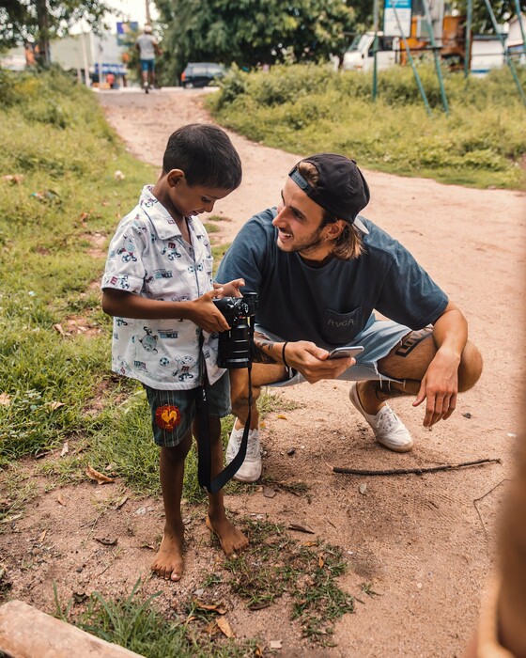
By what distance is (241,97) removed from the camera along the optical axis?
1422 centimetres

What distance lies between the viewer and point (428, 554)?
2.52m

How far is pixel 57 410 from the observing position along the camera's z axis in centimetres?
332

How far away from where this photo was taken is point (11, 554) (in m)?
2.44

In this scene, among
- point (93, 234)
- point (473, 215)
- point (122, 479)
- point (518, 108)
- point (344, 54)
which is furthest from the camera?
point (344, 54)

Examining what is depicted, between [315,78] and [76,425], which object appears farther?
[315,78]

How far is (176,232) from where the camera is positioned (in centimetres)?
209

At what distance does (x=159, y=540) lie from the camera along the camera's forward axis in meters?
2.56

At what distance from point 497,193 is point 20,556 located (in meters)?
8.36

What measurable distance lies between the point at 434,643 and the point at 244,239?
1729 millimetres

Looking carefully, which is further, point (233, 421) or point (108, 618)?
point (233, 421)

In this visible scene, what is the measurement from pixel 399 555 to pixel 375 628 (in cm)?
41

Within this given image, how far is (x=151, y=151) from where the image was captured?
37.6ft

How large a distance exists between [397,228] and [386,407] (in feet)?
14.6

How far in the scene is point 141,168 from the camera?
9.71 meters

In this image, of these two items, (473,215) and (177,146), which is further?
(473,215)

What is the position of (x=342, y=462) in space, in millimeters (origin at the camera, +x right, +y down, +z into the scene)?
(400, 669, 3125)

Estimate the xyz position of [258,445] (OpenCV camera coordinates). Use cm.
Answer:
(-2, 56, 298)

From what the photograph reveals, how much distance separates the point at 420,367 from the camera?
112 inches

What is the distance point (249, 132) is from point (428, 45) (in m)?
5.45

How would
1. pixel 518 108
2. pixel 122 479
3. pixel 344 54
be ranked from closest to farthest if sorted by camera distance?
pixel 122 479 < pixel 518 108 < pixel 344 54

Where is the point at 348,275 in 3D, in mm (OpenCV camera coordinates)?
(386, -238, 2789)

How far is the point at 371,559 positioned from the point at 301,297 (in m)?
1.15
